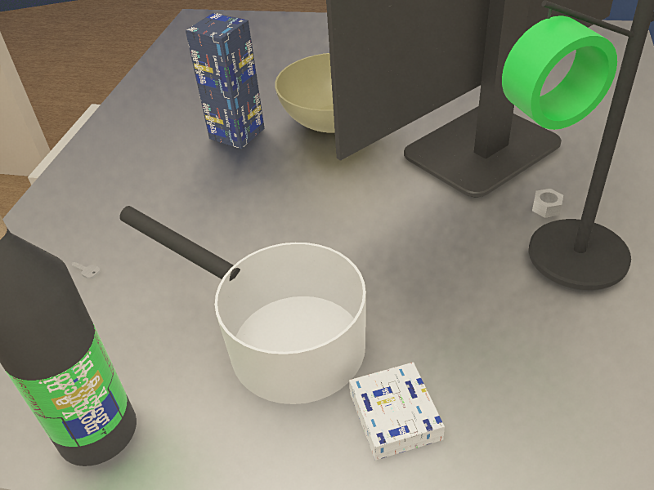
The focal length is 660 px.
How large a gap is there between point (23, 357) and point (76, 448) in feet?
0.504

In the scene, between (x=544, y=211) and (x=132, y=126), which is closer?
(x=544, y=211)

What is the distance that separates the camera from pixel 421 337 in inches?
31.61

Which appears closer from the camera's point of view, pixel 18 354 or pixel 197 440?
pixel 18 354

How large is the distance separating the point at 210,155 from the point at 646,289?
0.698m

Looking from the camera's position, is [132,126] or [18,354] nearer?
[18,354]

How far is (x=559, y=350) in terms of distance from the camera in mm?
776

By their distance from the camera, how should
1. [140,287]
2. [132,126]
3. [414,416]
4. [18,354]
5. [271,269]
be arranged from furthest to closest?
[132,126]
[140,287]
[271,269]
[414,416]
[18,354]

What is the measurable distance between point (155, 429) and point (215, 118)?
1.856 feet

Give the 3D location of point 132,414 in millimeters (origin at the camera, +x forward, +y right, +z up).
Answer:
(727, -215, -187)

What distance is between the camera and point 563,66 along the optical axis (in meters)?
1.262

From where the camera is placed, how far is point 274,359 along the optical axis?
2.256 feet

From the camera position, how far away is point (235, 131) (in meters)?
1.105

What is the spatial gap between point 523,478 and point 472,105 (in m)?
0.713

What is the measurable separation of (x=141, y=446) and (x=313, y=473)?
19.3cm

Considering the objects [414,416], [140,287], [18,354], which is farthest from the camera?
[140,287]

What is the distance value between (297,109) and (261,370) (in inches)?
20.18

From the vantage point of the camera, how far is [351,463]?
687 mm

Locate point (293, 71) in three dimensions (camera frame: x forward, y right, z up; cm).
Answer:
(118.3, -6.1, 31.2)

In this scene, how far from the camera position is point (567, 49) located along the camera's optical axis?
0.587 m

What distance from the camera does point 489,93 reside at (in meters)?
0.972

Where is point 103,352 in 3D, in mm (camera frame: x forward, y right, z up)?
(655, -222, -107)

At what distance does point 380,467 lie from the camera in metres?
0.682
